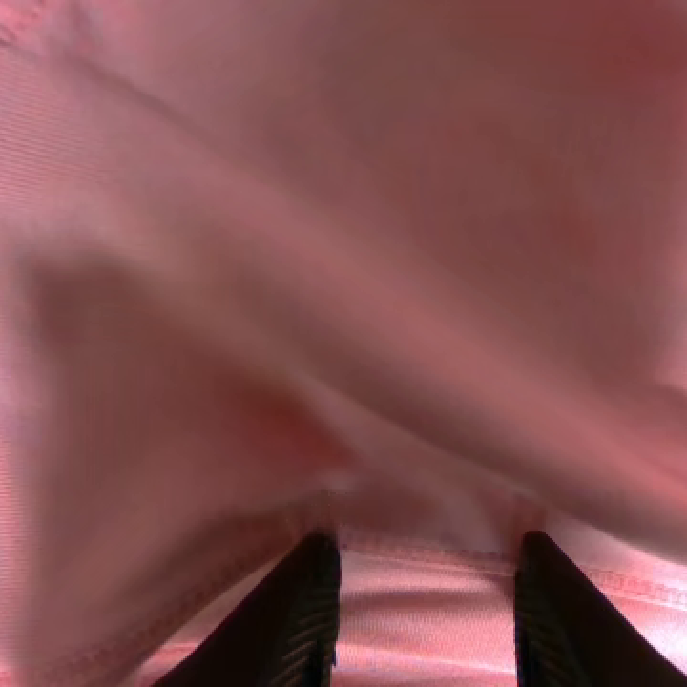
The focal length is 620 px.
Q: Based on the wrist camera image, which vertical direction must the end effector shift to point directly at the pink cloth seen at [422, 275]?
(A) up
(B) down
A

